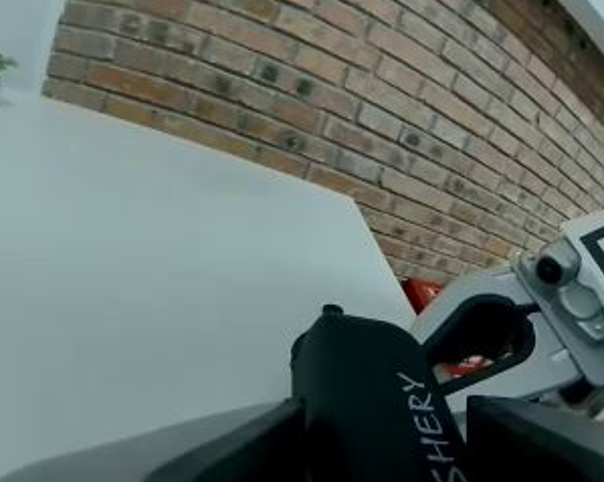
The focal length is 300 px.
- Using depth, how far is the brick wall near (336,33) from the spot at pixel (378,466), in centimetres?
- 72.8 centimeters.
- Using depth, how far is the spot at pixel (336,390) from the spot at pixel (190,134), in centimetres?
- 69.3 centimeters.
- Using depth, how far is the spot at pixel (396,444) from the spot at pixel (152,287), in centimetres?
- 17.5 centimeters.
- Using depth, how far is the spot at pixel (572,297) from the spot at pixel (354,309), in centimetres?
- 16.6 centimeters.
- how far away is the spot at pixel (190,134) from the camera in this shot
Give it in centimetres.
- 67.4 centimeters.
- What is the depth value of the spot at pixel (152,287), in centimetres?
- 19.8 centimeters.
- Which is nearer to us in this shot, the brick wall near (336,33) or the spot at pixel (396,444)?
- The spot at pixel (396,444).
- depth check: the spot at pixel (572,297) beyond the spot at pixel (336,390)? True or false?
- True.
